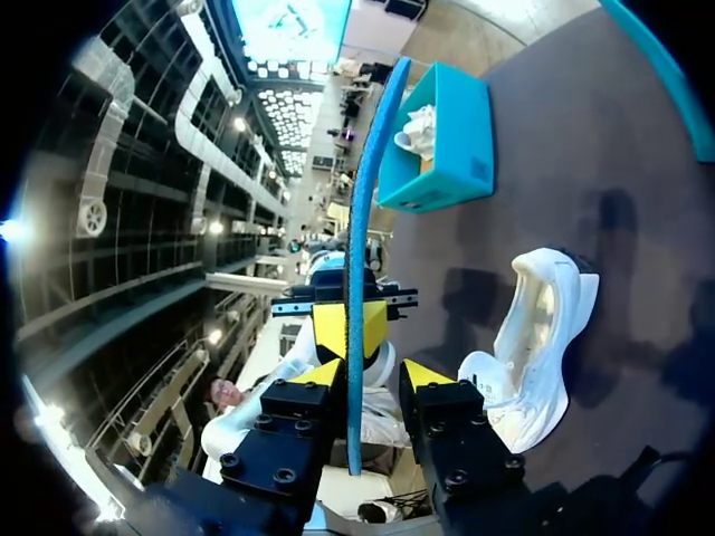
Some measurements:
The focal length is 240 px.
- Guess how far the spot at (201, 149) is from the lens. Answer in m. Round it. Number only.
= 4.1
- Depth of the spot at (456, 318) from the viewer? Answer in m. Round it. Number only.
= 0.5
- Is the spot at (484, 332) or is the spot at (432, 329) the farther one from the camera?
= spot at (432, 329)
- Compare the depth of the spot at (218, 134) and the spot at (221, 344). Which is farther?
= spot at (221, 344)
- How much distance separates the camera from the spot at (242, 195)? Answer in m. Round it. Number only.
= 6.6
